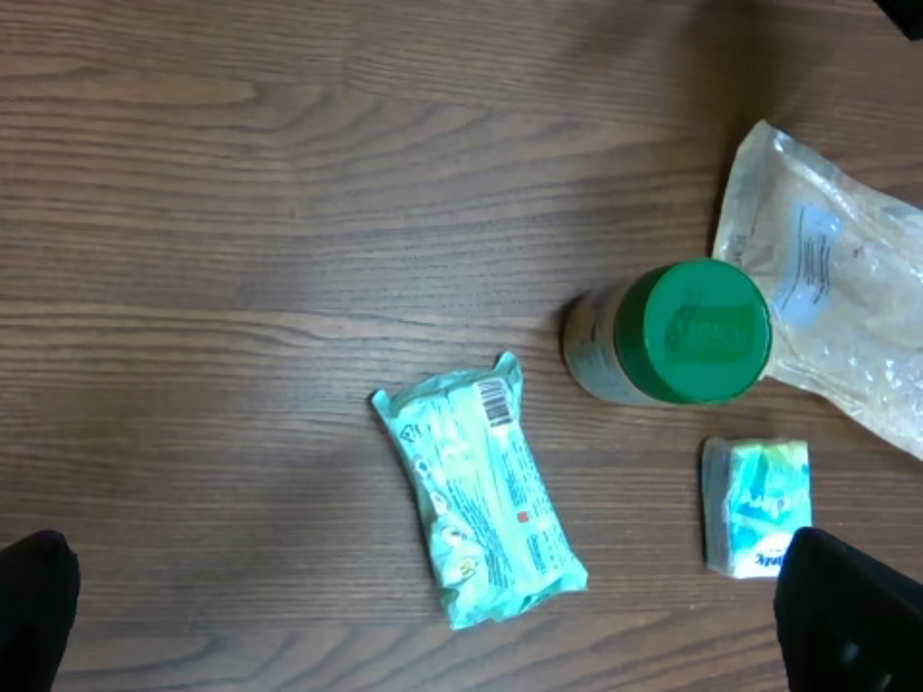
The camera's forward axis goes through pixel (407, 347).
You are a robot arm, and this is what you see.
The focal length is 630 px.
**Question:** how far is the teal packet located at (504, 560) from the camera along each axis (x right, y up, z backward)? give three numbers in metres.
**Answer:** (0.049, -0.105, -0.310)

**Question:** Camera-frame coordinates of the green-lidded jar (x right, y up, z backward), in metres?
**Answer:** (0.114, 0.004, -0.274)

**Question:** If the camera's axes are x right, y up, z backward, what are the coordinates of the barcode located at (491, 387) relative to the camera, in metres?
**Answer:** (0.044, -0.020, -0.322)

